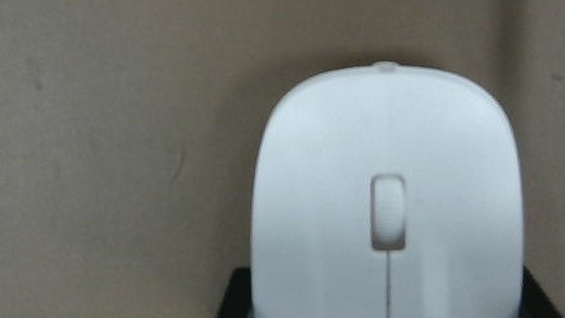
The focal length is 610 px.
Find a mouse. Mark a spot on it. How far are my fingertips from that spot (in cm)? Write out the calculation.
Where the fingertips would meet: at (377, 296), depth ≈ 16.0 cm
Mouse: at (387, 189), depth ≈ 12.9 cm
Ahead = object depth - fingertip depth = 12.9 - 16.0 = -3.1 cm
Right of the fingertips ≈ 0.0 cm
Down from the fingertips ≈ -3.4 cm
Straight-line distance = √(ahead² + right² + down²) = √((-3.1)² + 0.0² + (-3.4)²) = 4.6 cm
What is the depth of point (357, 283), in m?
0.130
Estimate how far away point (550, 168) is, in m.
0.146
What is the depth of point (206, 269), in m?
0.155
